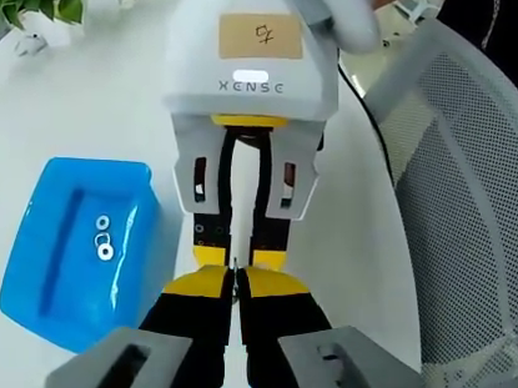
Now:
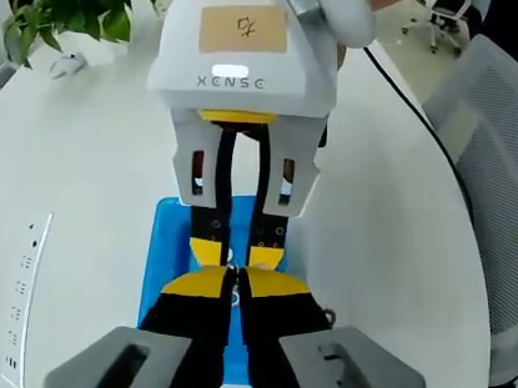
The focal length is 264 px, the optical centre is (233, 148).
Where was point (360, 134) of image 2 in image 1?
hidden
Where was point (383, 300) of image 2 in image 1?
hidden
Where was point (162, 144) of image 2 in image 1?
[82, 117]
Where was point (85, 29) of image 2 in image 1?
[40, 9]
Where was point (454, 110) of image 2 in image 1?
[401, 102]
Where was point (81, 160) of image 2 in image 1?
[17, 129]
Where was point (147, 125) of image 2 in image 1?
[76, 100]
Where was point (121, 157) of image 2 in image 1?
[47, 128]
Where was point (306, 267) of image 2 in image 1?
[179, 250]
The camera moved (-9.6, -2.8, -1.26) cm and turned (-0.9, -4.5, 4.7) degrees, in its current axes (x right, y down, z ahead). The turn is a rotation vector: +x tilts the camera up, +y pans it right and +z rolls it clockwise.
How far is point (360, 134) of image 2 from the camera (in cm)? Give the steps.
Match in image 1: hidden, so can't triangulate
Estimated depth ≈ 32.8 cm
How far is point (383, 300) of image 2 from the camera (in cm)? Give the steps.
Match in image 1: hidden, so can't triangulate
Estimated depth ≈ 19.8 cm
